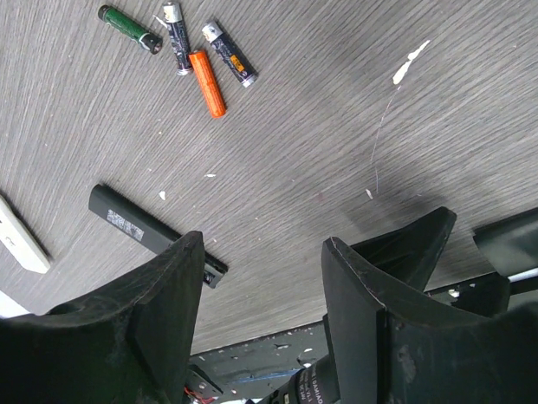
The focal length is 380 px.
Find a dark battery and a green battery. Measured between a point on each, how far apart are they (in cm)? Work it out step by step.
Dark battery: pixel (233, 57), depth: about 22.1 cm
Green battery: pixel (113, 17), depth: about 23.4 cm
Difference in the image plane: about 8.3 cm
Depth difference = 23.4 - 22.1 = 1.3 cm
Straight-line distance = sqrt(difference in the image plane^2 + depth difference^2) = sqrt(8.3^2 + 1.3^2) = 8.4 cm
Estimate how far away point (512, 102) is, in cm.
18.6
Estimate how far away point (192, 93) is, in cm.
25.8
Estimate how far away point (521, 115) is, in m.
0.19
